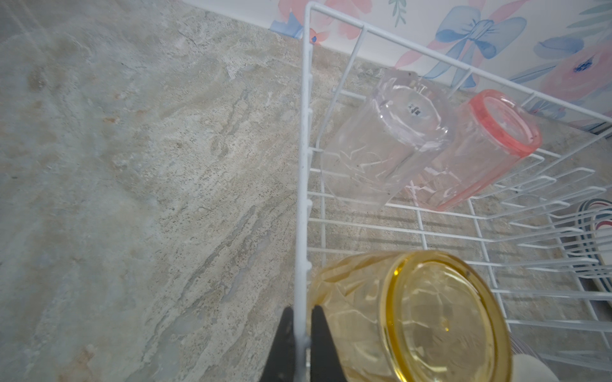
From the lens, the point at x=245, y=71 is about 27.4cm away.
The z-distance from the camera to the point at x=368, y=68 is 35.0cm.
Seen from the camera, the point at x=119, y=66 lies at a depth of 22.7cm.
From the viewpoint of this photo, the point at x=276, y=348 is 6.9cm away.
From the camera's viewpoint, the closer of the point at x=245, y=344 and the point at x=276, y=170 is the point at x=245, y=344.
Taking depth into account, the point at x=245, y=71 and the point at x=276, y=170 are 13.8cm apart.
The camera is separated from the point at x=78, y=137 by 18.9cm.
